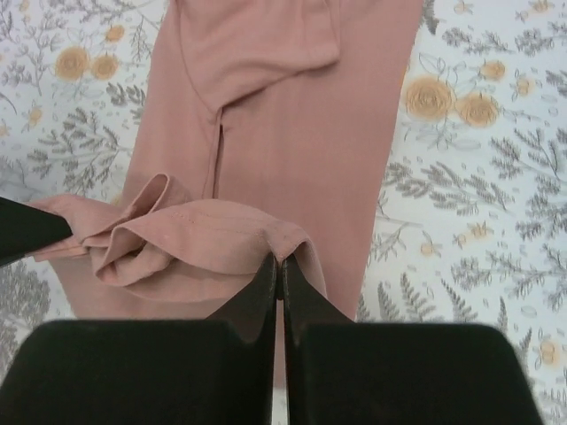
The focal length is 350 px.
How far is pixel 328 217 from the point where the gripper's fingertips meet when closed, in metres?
0.145

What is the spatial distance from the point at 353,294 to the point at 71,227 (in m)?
0.200

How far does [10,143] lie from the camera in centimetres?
35.7

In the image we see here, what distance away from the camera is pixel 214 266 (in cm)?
16.0

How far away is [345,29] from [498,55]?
0.434 feet

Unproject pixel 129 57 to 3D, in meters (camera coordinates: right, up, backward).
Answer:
(-0.157, 0.162, -0.352)

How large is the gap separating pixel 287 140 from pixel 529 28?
0.223m

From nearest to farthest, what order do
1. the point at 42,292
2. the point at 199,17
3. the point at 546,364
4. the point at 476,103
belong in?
the point at 546,364 → the point at 476,103 → the point at 42,292 → the point at 199,17

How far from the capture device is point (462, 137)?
0.927 ft

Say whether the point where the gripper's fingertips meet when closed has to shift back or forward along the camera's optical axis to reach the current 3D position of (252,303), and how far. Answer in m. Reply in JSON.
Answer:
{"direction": "back", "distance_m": 0.058}

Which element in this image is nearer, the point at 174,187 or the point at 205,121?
the point at 174,187

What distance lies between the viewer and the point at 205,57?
1.072 feet

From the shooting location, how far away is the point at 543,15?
29.0cm

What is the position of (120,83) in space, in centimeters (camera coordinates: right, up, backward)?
(-16.5, 13.4, -34.8)

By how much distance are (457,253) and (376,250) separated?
0.061 metres

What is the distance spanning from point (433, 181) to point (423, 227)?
39 millimetres

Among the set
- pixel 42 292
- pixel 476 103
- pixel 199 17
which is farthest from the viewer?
pixel 199 17

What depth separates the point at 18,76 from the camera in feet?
1.219

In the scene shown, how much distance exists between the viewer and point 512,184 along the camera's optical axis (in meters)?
0.270

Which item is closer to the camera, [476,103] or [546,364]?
[546,364]

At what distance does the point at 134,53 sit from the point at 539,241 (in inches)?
15.86

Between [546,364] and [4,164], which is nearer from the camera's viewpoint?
[546,364]

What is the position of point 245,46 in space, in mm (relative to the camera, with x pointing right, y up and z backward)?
(-35, 158, -322)

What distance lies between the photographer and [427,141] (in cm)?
28.7

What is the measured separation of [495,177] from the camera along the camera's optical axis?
0.895 feet

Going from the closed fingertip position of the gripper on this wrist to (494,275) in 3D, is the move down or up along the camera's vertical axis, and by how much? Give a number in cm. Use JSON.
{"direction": "down", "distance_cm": 2.6}

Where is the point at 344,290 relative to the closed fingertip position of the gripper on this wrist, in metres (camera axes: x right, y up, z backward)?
(0.049, -0.039, -0.124)
